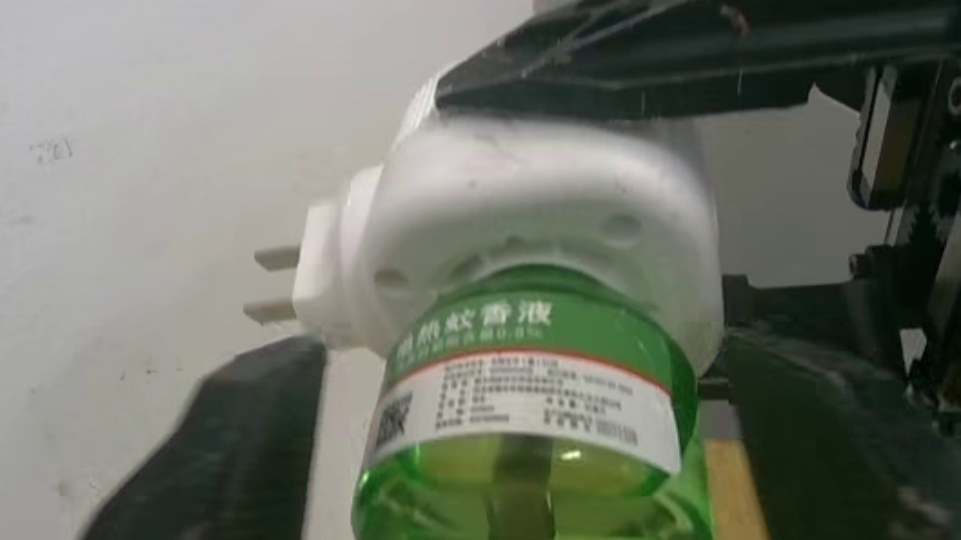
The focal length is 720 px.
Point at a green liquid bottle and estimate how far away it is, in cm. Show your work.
Location: (533, 484)
Edge pixels: (369, 443), (700, 443)
Size in the image = 700 - 369 = 331 px
Actual size: about 3.7 cm
Distance from the camera = focal length * actual size / size in the image = 720 * 3.7 / 331 = 8.0 cm
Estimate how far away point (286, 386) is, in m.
0.075
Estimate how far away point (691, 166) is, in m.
0.095
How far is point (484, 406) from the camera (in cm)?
7.3
